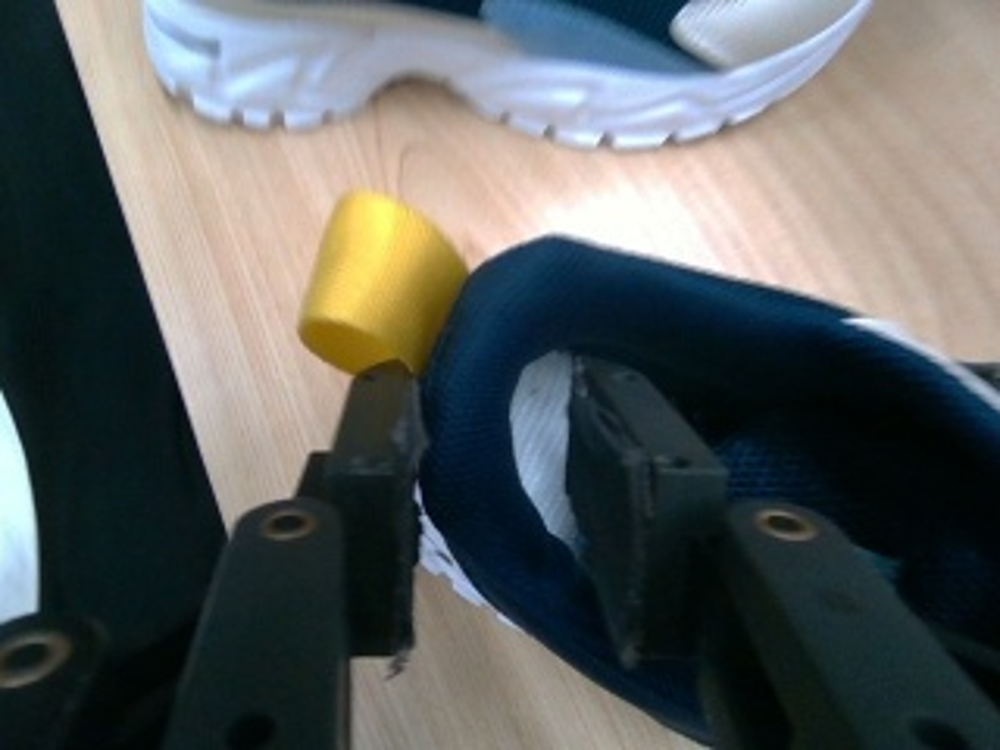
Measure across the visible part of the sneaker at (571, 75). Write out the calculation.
Physical size: about 20.4 cm
Edge pixels: (160, 75), (810, 75)
Size in the image = 810 - 160 = 650 px
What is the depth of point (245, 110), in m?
0.230
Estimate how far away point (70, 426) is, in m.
0.289
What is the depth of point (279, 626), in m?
0.056
